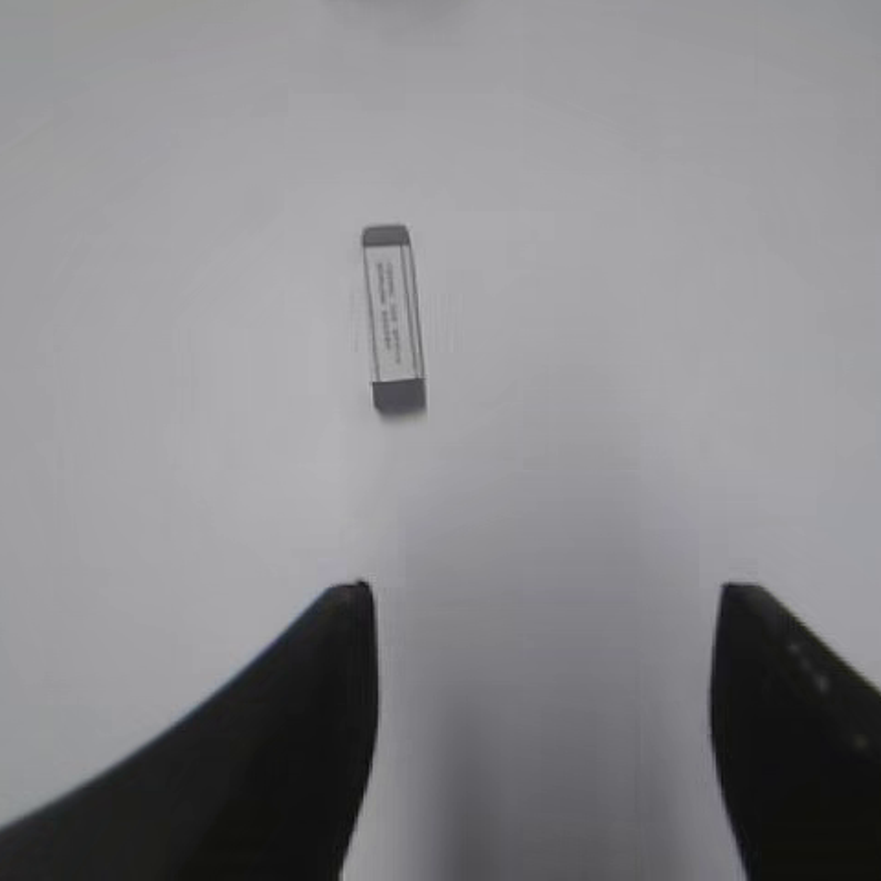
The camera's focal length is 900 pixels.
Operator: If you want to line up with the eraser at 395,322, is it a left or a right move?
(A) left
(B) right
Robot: A
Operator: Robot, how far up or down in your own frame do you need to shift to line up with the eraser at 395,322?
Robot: 0.2 inches up.
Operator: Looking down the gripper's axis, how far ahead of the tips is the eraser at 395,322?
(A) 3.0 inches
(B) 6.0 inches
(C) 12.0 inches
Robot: B
